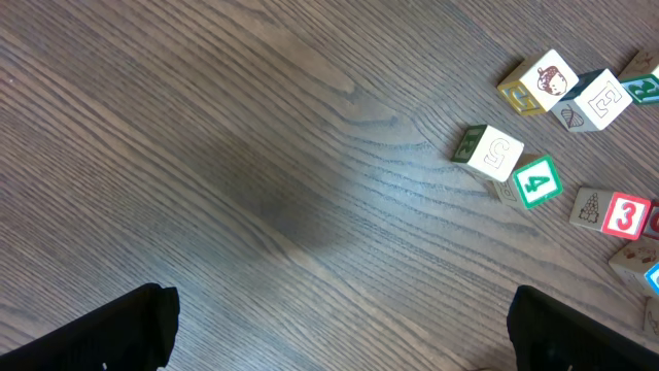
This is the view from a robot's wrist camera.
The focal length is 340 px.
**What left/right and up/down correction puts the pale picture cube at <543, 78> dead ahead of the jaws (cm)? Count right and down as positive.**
(14.3, -3.9)

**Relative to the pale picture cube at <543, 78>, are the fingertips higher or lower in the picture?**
lower

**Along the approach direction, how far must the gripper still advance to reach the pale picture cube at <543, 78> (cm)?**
16.1

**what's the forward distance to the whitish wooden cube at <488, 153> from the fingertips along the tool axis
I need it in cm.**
14.2

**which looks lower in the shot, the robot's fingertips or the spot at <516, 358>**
the spot at <516, 358>

